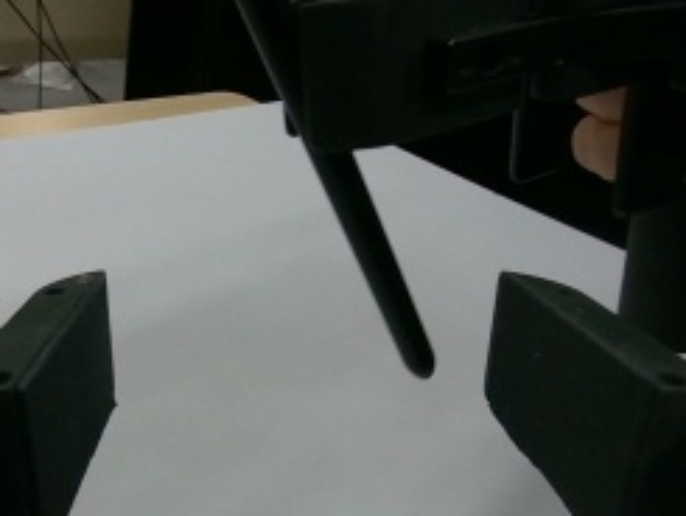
Where in the image do you see a stick, and how far from the camera (in mm)? Return JSON. Answer: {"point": [371, 250], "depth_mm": 120}
Work out how far the spot at (x=289, y=68) is from the camera's viewpoint. Answer in mm. Return JSON. Answer: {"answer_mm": 99}
What's the camera depth reading for the spot at (x=550, y=79) (mm)? Return JSON. Answer: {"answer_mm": 112}
